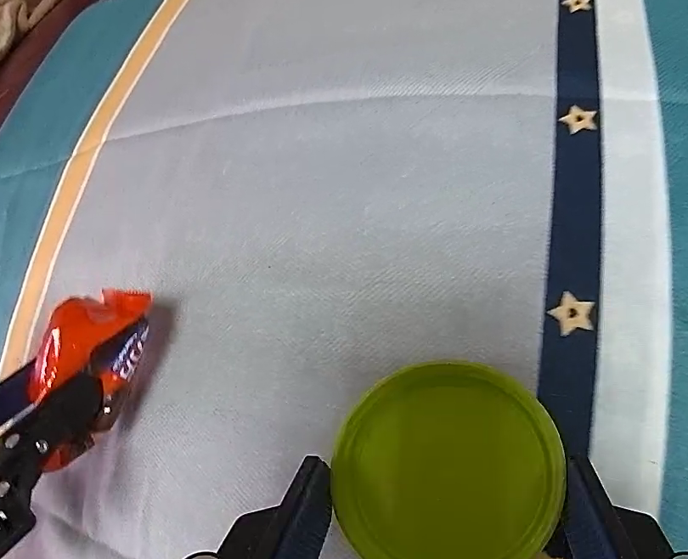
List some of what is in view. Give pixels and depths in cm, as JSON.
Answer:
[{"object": "wrapper", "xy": [103, 327], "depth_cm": 21.3}, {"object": "green round lid", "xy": [447, 514], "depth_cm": 10.9}]

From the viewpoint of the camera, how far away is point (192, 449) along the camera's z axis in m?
0.218

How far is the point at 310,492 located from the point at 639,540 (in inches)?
2.54

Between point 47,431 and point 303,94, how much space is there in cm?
20.9

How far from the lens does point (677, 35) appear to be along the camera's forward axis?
20.2cm

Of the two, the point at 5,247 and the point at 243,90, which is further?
the point at 5,247

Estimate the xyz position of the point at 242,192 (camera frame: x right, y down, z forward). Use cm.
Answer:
(-5.3, -4.5, 26.5)

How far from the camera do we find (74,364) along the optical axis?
0.205 metres

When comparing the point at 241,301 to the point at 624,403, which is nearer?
the point at 624,403

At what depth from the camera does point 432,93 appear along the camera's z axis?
0.241 metres

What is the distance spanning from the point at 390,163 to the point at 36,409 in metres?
0.186

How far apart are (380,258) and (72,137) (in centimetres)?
32.9

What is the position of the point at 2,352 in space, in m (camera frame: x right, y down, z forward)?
(-0.259, 0.044, 0.329)

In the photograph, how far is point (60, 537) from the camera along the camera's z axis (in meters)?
0.237

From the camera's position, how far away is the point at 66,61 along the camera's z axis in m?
0.498

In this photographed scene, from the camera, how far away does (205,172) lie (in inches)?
11.25

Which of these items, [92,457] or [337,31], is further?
[337,31]

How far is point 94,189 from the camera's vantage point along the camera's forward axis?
0.338 meters
